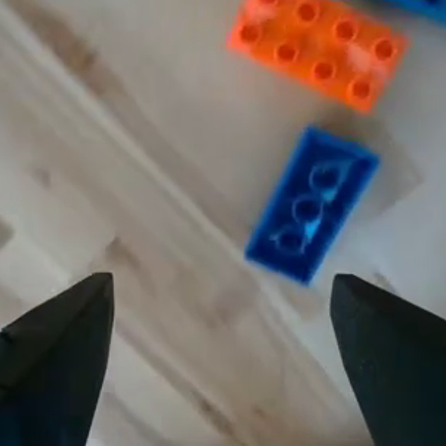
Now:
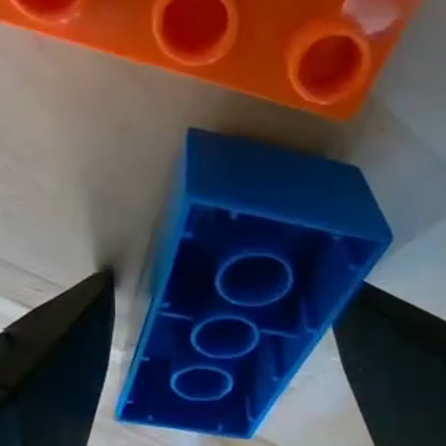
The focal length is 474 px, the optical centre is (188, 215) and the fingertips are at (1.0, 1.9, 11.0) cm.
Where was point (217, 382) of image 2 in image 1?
[296, 248]
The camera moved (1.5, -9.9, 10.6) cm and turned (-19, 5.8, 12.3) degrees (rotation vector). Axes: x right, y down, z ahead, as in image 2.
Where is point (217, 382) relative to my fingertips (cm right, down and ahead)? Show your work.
In image 1: (296, 248)
Lens distortion: small
Without the rotation = (296, 248) rotated by (19, -5.8, -12.3) degrees = (237, 70)
Shift in y = 70 - 382 = -312 px
Pixels from centre = 70 - 215 = -145 px
Depth = (focal length · move down - pixels from centre · move ahead) / shift = (474 · (-9.9) - (-145) · 10.6) / (-312) = (-4692.6 - (-1537)) / (-312) = -3155.6 / (-312) = 10.1 cm
Right of the camera = (x - centre x) · depth / focal length = (217 - 188) · 10.1 / 474 = 0.6 cm
Down from the camera = (y - centre y) · depth / focal length = (382 - 215) · 10.1 / 474 = 3.6 cm
From the fingertips = (right, down, depth) - fingertips = (0.6, 3.6, 10.1) - (1.0, 1.9, 11.0) = (-0.4, 1.7, -0.9) cm
Between the fingers? maybe
